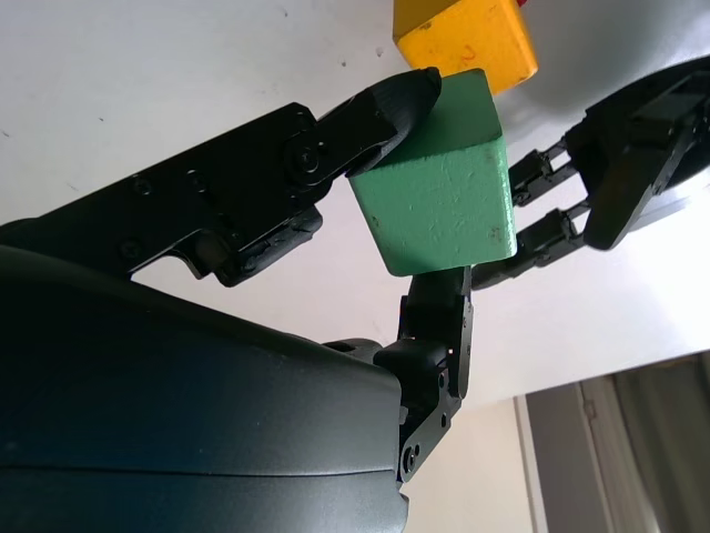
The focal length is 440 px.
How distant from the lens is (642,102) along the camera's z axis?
23.9 cm

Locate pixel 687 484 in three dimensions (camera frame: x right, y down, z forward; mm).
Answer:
(1370, 921, 1835)

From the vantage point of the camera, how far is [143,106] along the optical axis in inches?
13.41

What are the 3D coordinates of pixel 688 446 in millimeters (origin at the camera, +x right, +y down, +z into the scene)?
(1394, 772, 1859)

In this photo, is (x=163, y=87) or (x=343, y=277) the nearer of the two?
(x=163, y=87)

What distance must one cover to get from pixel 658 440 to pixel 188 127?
7.626ft

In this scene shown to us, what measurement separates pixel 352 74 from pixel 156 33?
0.133 m

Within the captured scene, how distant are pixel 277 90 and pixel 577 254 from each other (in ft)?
1.134

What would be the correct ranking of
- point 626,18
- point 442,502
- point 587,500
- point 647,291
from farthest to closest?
point 587,500
point 442,502
point 647,291
point 626,18

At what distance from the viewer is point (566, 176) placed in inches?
11.25

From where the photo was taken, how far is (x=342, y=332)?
66.2cm

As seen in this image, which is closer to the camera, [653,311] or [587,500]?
[653,311]

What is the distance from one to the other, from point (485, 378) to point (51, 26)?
0.749 meters

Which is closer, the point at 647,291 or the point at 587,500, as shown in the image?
the point at 647,291

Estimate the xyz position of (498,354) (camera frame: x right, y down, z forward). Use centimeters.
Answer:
(21.5, 14.0, 69.6)

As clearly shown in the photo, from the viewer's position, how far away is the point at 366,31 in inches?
10.98

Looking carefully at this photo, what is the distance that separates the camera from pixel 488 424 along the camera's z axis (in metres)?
1.083

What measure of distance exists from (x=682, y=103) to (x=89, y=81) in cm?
38.0

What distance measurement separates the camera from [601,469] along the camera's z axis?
200.8 cm

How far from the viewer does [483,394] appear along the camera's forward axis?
0.867 m

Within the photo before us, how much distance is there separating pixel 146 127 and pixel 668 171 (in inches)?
14.37

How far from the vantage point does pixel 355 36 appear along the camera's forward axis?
0.281 metres

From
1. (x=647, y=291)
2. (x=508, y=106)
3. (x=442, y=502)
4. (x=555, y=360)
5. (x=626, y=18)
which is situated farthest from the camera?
(x=442, y=502)
